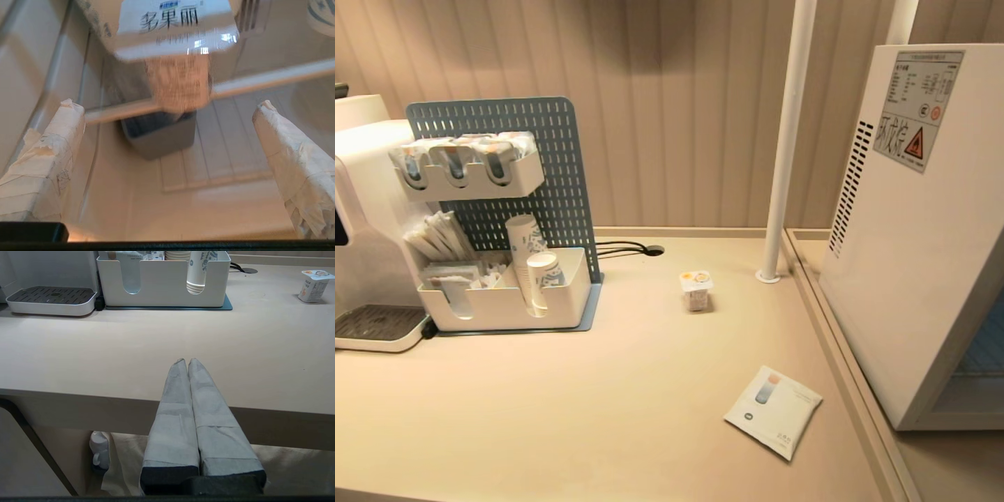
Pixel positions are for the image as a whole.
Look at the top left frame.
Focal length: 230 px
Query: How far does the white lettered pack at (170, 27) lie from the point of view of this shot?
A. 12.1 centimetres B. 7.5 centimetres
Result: A
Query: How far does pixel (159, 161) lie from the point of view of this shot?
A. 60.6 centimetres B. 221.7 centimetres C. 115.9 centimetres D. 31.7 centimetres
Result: D
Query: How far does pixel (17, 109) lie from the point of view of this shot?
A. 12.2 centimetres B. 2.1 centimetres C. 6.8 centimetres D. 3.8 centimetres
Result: A
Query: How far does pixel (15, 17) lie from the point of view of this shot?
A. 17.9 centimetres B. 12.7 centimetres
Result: B
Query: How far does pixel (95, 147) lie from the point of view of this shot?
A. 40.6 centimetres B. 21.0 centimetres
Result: B
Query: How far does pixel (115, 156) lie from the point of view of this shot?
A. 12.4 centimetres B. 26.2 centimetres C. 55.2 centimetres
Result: B
